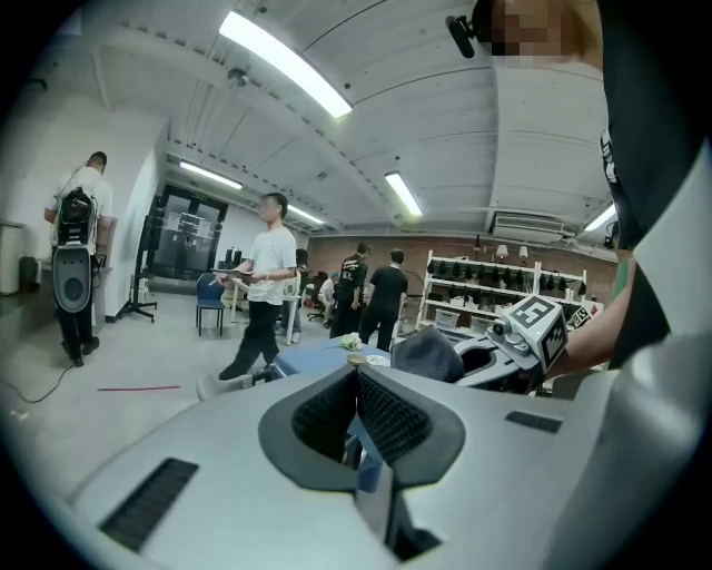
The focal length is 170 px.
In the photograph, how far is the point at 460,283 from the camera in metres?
3.04

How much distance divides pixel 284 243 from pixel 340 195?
293.3cm

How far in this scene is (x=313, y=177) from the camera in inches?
118.48

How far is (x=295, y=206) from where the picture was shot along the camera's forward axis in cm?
372.6

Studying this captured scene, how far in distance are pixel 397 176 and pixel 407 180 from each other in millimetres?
787

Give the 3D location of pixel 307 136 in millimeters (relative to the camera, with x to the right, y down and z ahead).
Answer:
(-642, -1920, 1730)

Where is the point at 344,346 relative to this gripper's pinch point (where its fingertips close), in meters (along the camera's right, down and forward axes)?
(-0.098, 0.393, 1.037)

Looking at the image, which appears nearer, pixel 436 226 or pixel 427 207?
pixel 427 207

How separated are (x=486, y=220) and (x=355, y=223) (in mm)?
3658

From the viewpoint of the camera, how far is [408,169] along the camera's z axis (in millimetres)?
2341

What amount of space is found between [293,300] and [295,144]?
2.41m

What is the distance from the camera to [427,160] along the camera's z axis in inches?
80.04

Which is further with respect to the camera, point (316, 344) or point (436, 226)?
point (436, 226)

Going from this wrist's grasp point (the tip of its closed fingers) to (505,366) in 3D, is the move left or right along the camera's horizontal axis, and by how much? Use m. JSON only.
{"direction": "right", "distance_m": 0.176}

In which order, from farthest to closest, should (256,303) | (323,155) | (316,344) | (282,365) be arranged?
(323,155), (256,303), (316,344), (282,365)

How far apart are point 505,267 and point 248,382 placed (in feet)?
12.80

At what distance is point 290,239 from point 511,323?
1412 mm

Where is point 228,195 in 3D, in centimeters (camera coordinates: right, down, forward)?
(-353.8, -244.2, 366.8)

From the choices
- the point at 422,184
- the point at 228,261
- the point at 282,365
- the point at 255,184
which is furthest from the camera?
the point at 228,261

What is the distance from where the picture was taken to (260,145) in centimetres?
206.7

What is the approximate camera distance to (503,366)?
0.516 feet

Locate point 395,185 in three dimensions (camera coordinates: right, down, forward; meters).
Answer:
(0.564, -1.446, 2.235)

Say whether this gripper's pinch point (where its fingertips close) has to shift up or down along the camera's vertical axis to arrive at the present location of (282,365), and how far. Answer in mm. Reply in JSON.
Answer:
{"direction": "down", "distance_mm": 362}

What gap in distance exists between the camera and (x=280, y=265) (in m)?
1.28

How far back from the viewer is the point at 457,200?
2.81 m

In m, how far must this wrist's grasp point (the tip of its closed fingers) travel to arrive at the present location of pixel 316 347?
1.03
